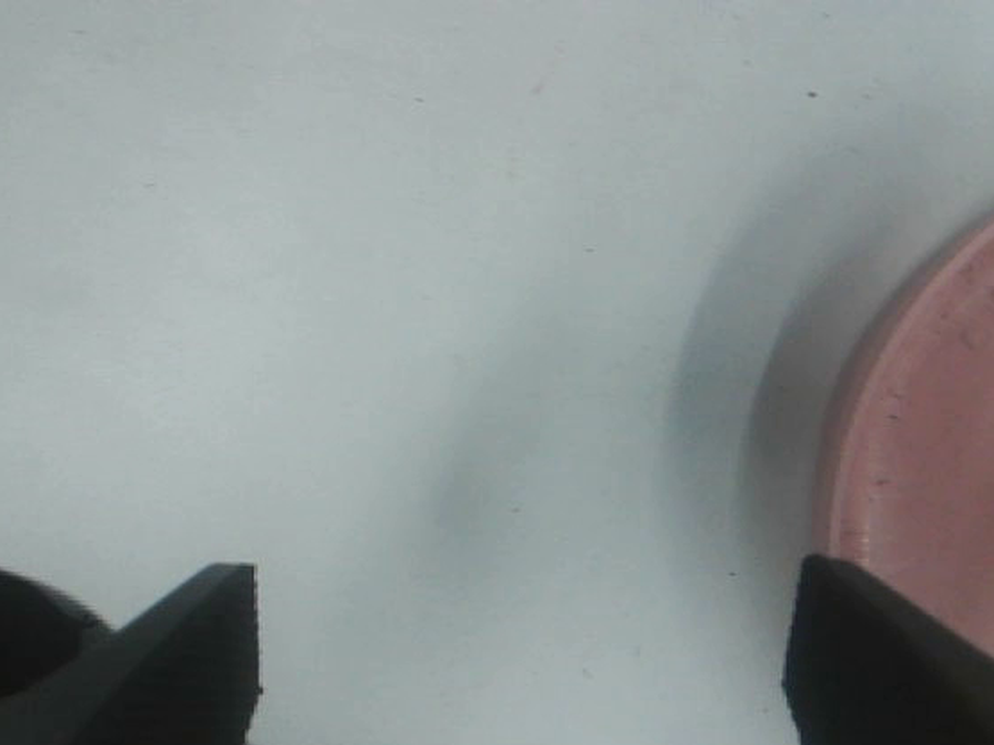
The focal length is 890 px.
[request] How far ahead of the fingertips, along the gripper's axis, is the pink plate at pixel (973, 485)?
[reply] Approximately 0.119 m
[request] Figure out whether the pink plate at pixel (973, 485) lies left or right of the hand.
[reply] Right
